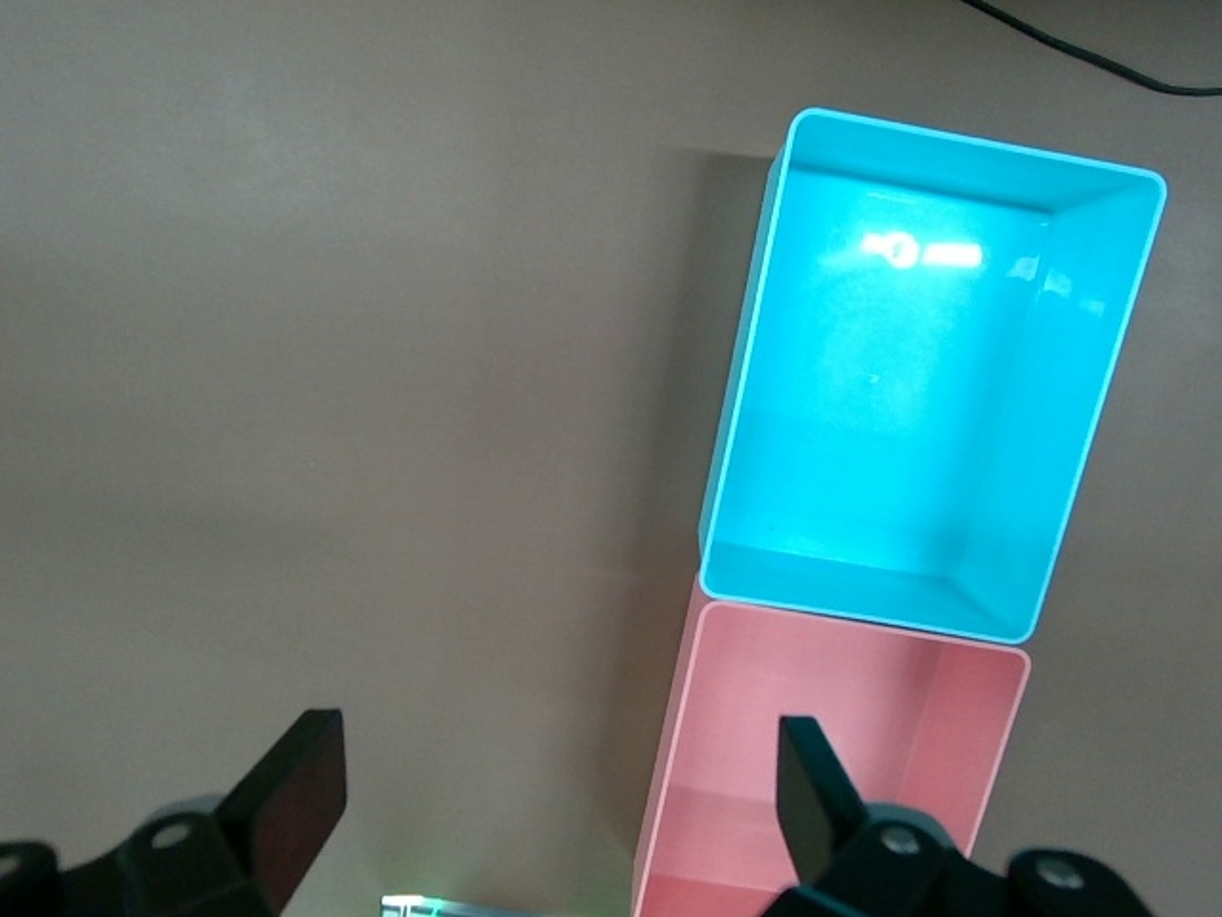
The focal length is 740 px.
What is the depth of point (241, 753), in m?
0.645
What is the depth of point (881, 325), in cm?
57.3
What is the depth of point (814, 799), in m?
0.119
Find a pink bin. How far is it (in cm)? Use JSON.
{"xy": [913, 707], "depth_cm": 63.4}
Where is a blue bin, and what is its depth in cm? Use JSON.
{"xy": [944, 281], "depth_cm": 56.6}
